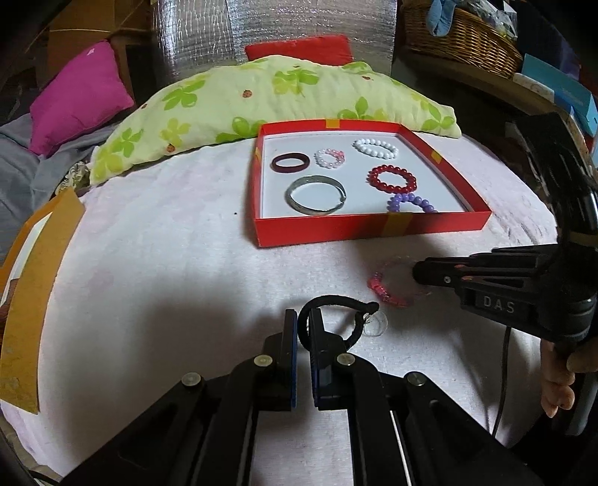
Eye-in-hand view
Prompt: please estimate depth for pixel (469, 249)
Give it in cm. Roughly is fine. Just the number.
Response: 20

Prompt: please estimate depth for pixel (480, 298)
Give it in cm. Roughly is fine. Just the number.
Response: 9

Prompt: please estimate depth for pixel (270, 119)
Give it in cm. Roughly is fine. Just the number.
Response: 36

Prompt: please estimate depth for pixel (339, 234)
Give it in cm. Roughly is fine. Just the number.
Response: 20

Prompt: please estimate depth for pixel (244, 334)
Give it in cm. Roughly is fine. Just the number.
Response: 15

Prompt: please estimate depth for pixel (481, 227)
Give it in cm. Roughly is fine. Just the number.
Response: 21

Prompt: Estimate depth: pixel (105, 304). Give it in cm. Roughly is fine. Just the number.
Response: 16

